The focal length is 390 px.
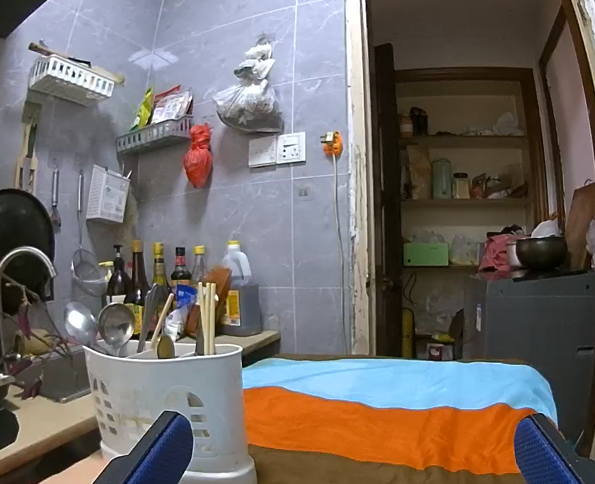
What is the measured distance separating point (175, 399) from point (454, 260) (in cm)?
204.3

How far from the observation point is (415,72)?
2.167 m

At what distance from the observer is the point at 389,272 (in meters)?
1.756

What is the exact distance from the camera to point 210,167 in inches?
44.70

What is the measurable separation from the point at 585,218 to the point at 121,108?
5.826 ft

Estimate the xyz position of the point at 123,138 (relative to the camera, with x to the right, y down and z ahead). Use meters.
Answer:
(-0.583, -0.358, 1.173)

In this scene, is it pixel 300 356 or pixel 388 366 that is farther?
pixel 300 356

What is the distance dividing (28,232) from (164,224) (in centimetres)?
48.3

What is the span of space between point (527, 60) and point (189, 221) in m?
2.116

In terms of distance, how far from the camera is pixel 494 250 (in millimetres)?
1769

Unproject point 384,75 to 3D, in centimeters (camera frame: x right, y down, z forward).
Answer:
(40.4, -85.0, 179.3)

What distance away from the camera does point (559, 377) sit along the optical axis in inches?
42.69

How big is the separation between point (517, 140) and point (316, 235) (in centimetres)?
166.7

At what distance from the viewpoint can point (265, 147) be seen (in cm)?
109.3

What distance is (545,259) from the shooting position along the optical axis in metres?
1.253

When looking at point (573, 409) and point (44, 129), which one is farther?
point (573, 409)

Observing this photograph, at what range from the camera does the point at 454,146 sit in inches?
86.22

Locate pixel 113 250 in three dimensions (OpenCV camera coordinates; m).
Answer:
(-0.594, 0.010, 1.155)

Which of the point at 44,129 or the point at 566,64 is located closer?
the point at 44,129

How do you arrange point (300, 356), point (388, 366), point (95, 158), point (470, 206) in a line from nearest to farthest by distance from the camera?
point (388, 366), point (300, 356), point (95, 158), point (470, 206)

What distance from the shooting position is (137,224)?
1246mm

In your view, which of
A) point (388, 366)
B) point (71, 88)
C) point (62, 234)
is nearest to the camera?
point (388, 366)

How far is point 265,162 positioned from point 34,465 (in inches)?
36.42
